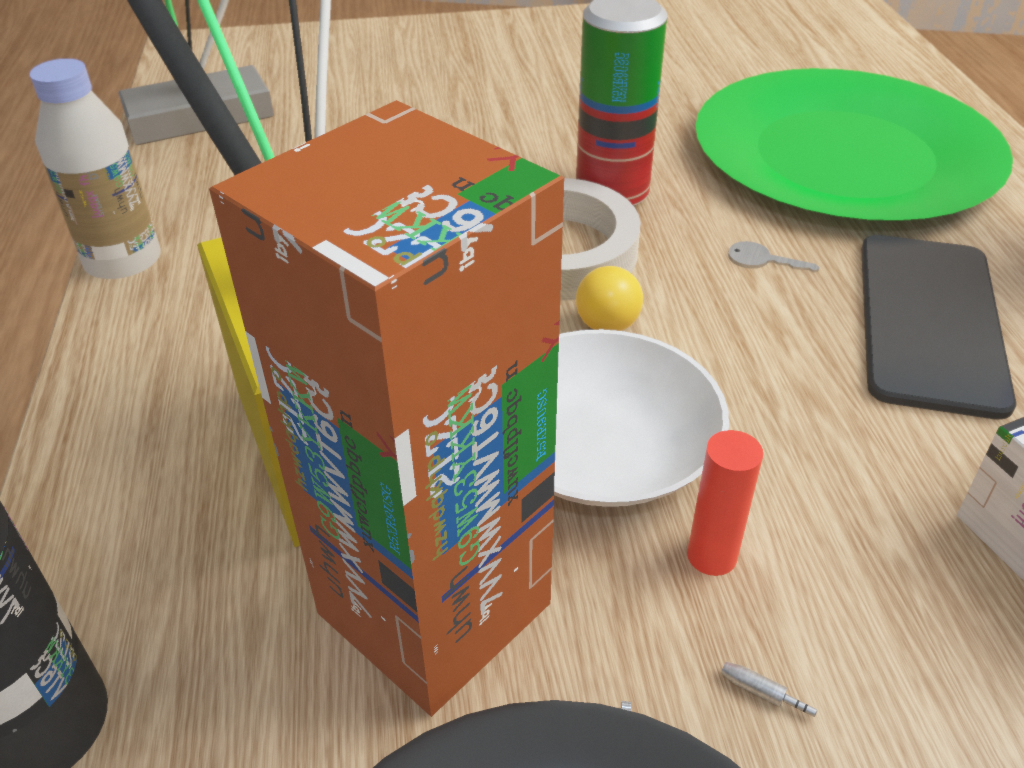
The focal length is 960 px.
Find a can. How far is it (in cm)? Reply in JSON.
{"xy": [620, 94], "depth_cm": 61.5}
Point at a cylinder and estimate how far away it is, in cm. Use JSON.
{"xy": [724, 501], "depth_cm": 41.5}
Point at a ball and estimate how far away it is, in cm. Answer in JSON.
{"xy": [609, 299], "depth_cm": 55.2}
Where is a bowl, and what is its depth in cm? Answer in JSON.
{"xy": [630, 418], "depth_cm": 52.1}
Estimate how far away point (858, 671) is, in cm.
41.3
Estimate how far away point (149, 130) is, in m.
0.746
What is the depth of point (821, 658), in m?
0.418
